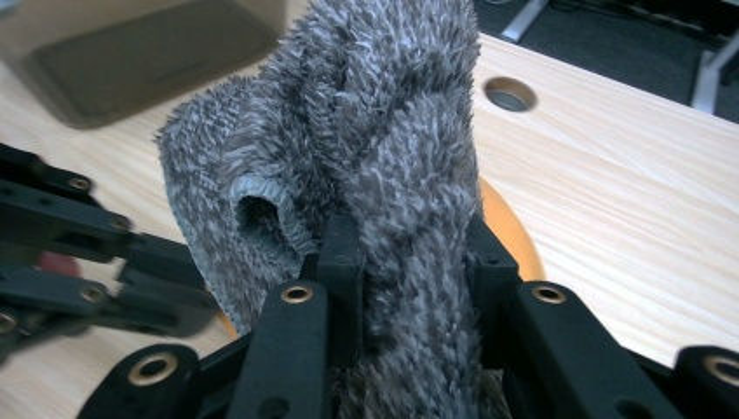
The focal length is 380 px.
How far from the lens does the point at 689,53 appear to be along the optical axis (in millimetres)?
1688

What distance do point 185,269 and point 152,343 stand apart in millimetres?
73

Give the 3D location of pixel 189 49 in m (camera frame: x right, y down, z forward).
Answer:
(-0.143, -0.126, 0.299)

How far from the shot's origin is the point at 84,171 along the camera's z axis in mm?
254

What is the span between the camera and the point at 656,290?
24.2cm

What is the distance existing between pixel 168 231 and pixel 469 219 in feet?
0.683

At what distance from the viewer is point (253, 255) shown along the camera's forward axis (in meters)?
0.097

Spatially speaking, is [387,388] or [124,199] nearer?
[387,388]

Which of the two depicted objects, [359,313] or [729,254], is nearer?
[359,313]

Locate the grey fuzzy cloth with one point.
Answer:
[384,131]

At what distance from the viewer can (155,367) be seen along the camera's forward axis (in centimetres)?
6.0

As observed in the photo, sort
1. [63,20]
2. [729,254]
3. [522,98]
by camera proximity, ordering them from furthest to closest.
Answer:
[522,98] > [729,254] > [63,20]

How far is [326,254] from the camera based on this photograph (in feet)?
0.255

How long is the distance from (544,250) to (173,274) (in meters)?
0.220

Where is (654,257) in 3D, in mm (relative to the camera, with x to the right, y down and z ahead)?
(195, 33, 257)

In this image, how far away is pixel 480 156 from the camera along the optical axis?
29.5 centimetres

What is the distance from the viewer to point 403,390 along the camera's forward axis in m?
0.071

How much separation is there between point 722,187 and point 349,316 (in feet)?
1.205
